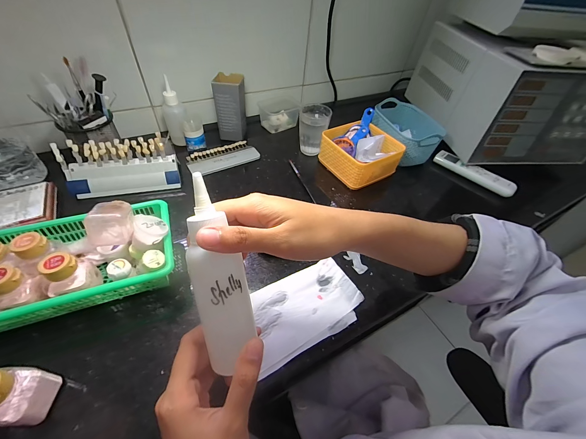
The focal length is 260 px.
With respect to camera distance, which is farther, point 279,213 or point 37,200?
point 37,200

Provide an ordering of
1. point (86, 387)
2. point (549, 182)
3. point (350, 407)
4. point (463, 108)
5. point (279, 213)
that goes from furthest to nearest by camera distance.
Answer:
point (549, 182), point (463, 108), point (350, 407), point (86, 387), point (279, 213)

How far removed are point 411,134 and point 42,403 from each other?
79.9cm

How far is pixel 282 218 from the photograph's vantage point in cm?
19.5

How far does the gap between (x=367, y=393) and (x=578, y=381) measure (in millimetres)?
341

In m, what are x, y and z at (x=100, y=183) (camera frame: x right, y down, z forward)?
(-0.334, -0.063, 0.444)

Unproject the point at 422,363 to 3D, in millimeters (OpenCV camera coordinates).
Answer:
(459, 510, 908)

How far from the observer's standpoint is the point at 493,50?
528 mm

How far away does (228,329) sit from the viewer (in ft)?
0.617

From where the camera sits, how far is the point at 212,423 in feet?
0.587

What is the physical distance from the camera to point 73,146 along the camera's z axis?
0.428m

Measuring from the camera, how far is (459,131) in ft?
1.998

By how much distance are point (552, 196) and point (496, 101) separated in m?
0.390

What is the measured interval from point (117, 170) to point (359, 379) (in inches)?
22.76

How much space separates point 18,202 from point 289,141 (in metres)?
0.506

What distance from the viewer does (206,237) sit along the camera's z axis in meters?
0.167

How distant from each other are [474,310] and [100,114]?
641 mm

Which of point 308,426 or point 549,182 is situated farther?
point 549,182

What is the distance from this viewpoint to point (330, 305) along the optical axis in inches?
13.80

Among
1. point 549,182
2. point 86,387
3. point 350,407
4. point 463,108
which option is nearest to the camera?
point 86,387

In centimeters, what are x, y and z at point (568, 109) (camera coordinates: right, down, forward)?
(58.1, -23.1, 54.1)

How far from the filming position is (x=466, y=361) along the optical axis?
0.433 meters

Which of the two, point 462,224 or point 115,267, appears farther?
point 115,267
